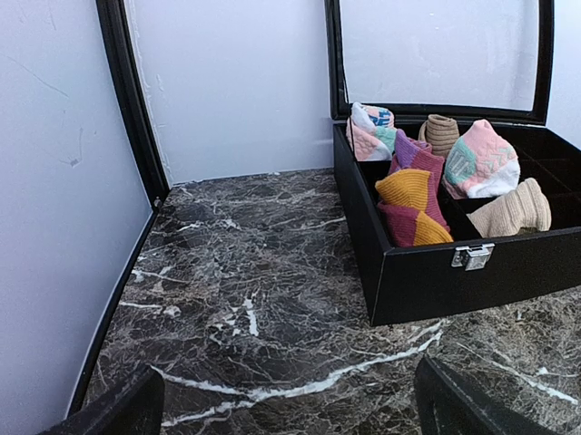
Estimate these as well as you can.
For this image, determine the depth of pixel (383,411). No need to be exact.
The depth is 17cm.
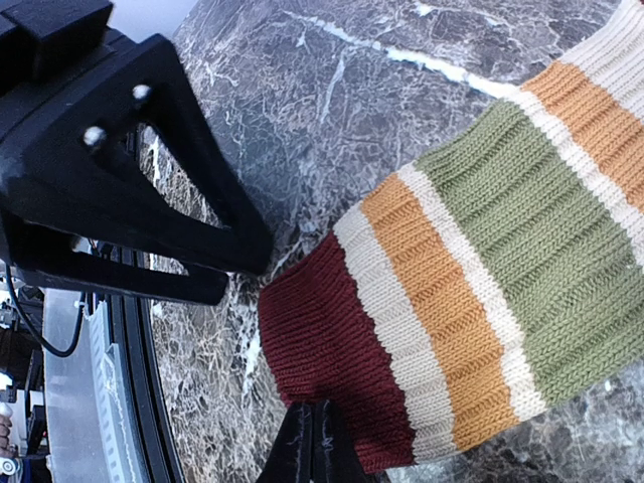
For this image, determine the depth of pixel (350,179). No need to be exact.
The depth is 12cm.
